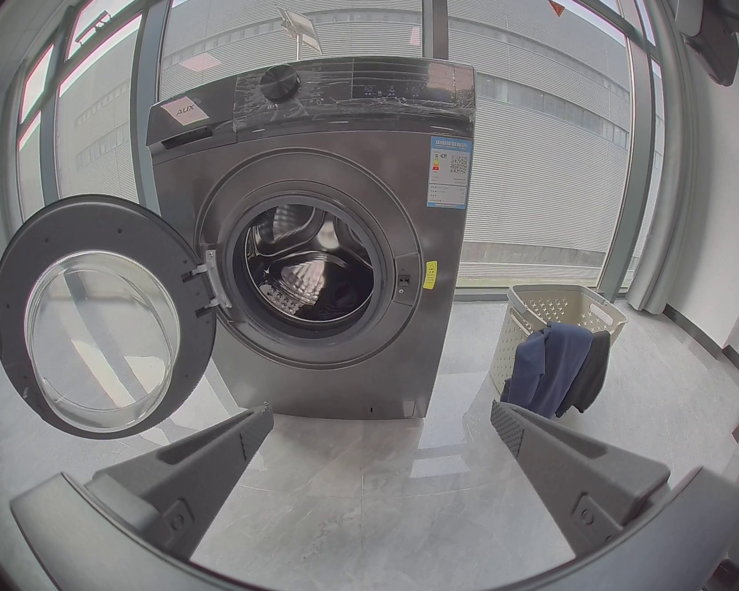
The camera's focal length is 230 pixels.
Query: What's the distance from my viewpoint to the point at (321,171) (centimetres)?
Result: 33.5
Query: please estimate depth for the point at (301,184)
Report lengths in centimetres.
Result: 34.8
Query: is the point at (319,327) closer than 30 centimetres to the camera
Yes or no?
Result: No.
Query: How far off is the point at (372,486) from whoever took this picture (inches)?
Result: 18.8
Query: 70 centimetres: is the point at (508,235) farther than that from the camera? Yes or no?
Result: Yes.
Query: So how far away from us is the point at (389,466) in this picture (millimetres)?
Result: 525
